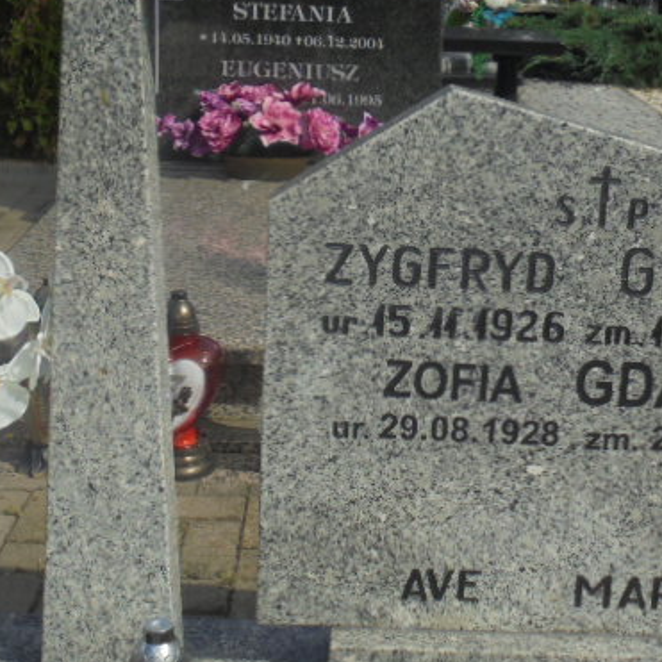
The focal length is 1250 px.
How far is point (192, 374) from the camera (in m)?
2.457
